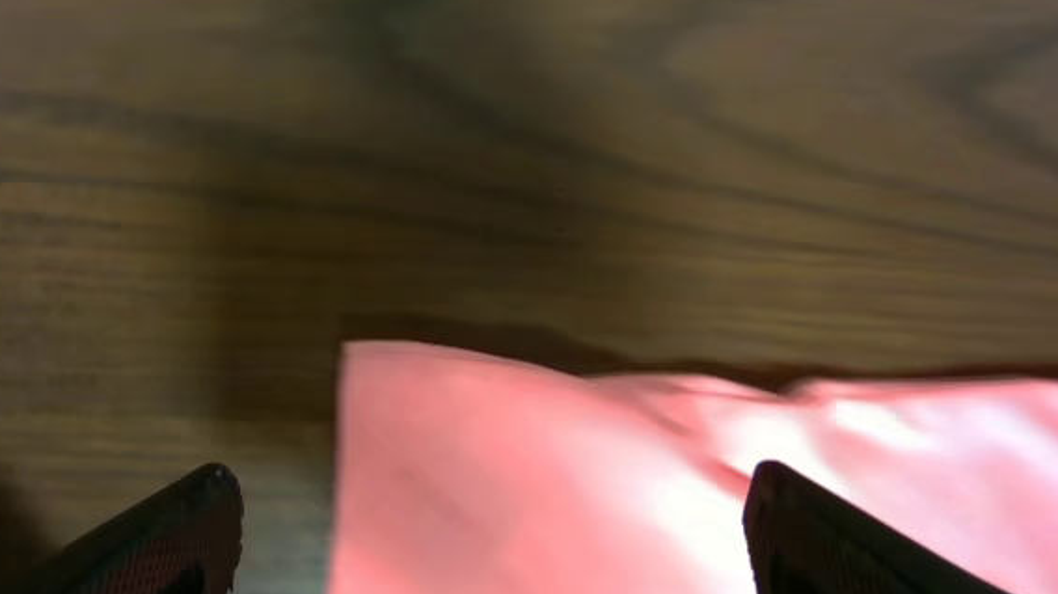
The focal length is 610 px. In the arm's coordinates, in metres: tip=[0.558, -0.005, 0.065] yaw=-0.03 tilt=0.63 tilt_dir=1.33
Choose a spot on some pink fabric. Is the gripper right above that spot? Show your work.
Pink fabric: at (542, 486)
Where the gripper would land: (440, 444)
Offset right in the image ≈ 0.028 m
Offset up in the image ≈ -0.011 m
Image right, in the arm's axes = (cos(yaw), sin(yaw)) = (cos(-0.03), sin(-0.03)) = (1.000, -0.030)
Image up, in the arm's axes = (-sin(yaw), cos(yaw)) = (0.030, 1.000)
Move = offset right × image right + offset up × image up = 0.028 × (1.000, -0.030) + (-0.011) × (0.030, 1.000) = (0.028, -0.012) m
New position = tip + move = (0.558, -0.005) + (0.028, -0.012) = (0.586, -0.017) m
Length of the move = √(0.028² + (-0.012)²) = 0.030 m
Lined up (within 0.02 m)? 0.030 ≥ 0.02, so no
